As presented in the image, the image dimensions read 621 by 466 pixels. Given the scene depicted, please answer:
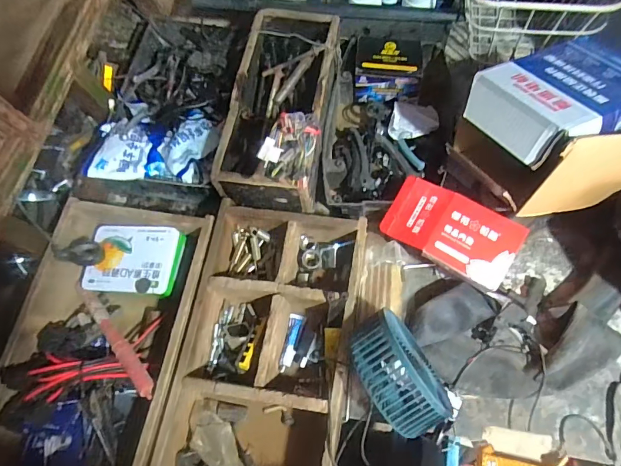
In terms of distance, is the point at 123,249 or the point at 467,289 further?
the point at 123,249

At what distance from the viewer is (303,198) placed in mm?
679

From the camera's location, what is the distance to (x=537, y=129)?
515 millimetres

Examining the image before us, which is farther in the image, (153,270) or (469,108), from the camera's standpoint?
(153,270)

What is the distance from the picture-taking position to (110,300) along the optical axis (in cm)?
74.5

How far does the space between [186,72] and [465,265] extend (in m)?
0.62

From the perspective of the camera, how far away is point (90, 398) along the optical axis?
63.5cm

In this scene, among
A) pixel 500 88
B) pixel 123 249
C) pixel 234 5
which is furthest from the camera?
pixel 234 5

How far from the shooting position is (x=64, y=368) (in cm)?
62.9

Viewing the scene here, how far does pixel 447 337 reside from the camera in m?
0.65

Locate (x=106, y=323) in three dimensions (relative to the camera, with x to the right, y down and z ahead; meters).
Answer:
(-0.317, 0.143, 0.691)

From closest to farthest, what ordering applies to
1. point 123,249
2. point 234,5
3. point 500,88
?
point 500,88
point 123,249
point 234,5

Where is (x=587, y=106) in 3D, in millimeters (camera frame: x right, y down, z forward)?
(362, -166, 514)

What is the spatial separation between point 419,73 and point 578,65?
27.5 cm

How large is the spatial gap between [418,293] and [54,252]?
58.5cm

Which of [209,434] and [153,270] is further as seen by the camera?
[153,270]

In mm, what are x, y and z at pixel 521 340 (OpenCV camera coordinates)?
(348, 177, 657)

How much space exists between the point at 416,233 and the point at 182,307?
0.37 meters

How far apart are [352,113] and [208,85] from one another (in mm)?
289

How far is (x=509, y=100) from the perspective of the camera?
0.54 m

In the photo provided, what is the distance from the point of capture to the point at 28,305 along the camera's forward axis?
0.67 m

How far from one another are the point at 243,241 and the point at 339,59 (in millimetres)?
380

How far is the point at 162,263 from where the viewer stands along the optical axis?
69.6 centimetres
